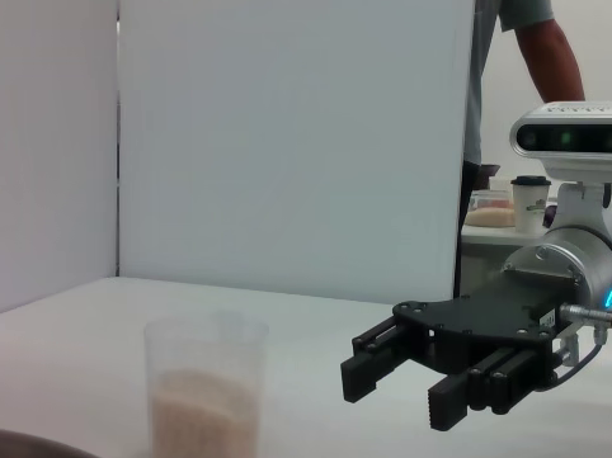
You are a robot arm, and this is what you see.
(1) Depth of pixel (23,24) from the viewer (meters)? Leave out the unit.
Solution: 0.738
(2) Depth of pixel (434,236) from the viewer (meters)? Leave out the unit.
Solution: 0.796
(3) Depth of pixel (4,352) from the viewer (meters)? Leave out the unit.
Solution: 0.616
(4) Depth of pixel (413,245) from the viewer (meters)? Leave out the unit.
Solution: 0.804
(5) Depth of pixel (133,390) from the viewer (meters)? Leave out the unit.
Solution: 0.545
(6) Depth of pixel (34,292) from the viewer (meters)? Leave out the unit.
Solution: 0.776
